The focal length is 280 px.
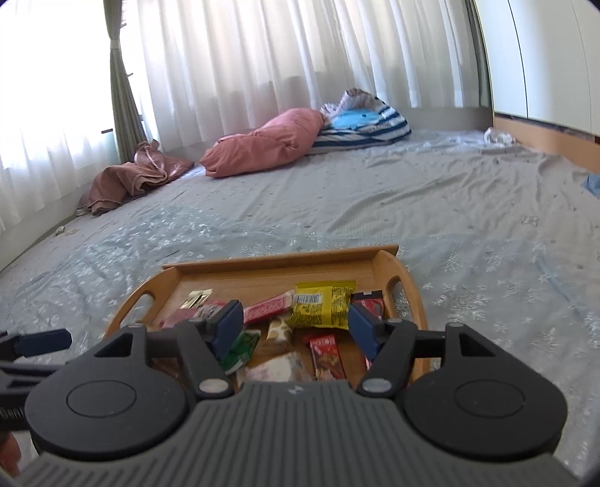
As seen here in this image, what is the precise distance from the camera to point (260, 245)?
1.629 feet

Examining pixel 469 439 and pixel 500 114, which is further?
pixel 500 114

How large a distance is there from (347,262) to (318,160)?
787 mm

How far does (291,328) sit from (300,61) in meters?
1.596

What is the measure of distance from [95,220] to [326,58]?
59.02 inches

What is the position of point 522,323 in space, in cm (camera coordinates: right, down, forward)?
(25.0, 9.4, 22.4)

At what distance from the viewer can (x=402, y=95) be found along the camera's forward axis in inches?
55.36

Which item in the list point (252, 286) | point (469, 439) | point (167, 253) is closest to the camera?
point (469, 439)

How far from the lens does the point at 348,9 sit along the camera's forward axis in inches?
47.61

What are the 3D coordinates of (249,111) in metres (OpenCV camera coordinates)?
(-0.283, -0.768, 1.562)

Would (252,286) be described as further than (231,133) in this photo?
No

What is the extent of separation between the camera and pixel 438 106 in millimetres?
1395

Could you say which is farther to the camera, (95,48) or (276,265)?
(95,48)

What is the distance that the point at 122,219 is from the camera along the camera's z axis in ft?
3.014

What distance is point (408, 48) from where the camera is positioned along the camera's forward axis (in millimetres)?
1251

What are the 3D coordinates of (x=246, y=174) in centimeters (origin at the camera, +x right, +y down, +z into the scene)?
(-20.3, -26.3, 111.0)

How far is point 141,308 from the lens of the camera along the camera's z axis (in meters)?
0.361

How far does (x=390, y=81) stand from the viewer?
138.5 centimetres

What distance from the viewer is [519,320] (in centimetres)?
22.9

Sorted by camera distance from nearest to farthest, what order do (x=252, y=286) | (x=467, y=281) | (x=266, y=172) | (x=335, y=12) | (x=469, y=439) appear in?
(x=469, y=439)
(x=467, y=281)
(x=252, y=286)
(x=266, y=172)
(x=335, y=12)

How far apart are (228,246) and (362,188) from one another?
1.284ft

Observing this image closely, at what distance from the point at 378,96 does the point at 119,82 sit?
5.422ft

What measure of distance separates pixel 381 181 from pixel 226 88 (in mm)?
1279
